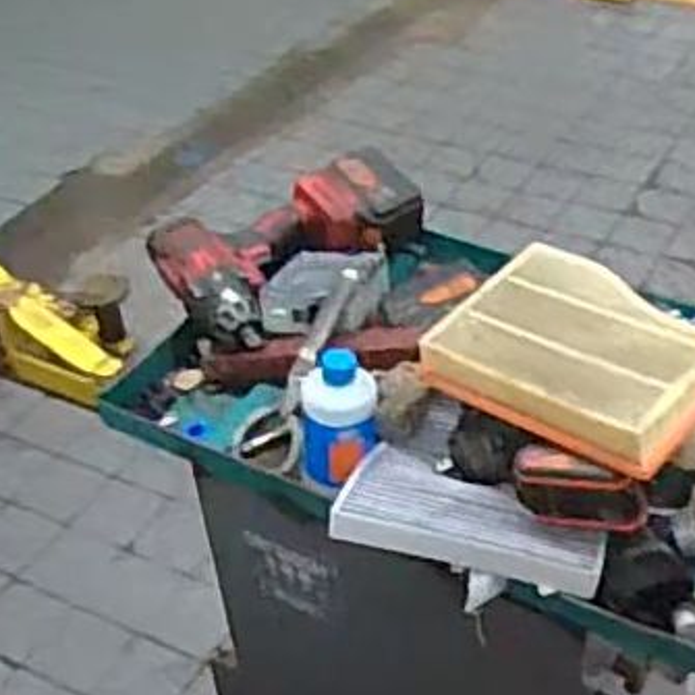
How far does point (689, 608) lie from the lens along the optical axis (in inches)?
37.76

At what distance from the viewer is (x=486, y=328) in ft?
3.48

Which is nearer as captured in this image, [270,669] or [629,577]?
[629,577]

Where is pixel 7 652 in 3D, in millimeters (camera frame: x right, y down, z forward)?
(-626, 562, 2183)

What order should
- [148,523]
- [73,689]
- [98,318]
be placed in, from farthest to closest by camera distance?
[98,318] > [148,523] > [73,689]

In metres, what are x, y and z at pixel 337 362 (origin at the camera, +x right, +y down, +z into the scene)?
(-0.009, 0.013, 1.076)

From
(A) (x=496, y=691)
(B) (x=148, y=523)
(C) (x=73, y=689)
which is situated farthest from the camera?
(B) (x=148, y=523)

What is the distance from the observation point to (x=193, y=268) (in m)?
1.29

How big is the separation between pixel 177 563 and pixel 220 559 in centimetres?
98.0

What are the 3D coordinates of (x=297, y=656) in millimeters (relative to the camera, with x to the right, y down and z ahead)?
(-64, 398, 1508)

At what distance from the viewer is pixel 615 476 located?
93.8cm

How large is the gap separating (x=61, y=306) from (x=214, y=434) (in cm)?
159.3

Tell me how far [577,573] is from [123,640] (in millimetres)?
1352

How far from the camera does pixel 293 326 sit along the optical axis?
4.123 ft

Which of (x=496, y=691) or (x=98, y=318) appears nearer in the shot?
(x=496, y=691)

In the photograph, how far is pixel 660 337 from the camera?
1.00 meters

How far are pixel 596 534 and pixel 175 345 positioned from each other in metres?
0.57

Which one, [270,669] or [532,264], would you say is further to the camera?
[270,669]

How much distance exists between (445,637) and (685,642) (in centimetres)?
50.1

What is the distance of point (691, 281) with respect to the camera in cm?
274.7

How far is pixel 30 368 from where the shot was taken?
273.2 centimetres

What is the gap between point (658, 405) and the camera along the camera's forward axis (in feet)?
3.04

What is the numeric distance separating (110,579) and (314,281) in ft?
3.83
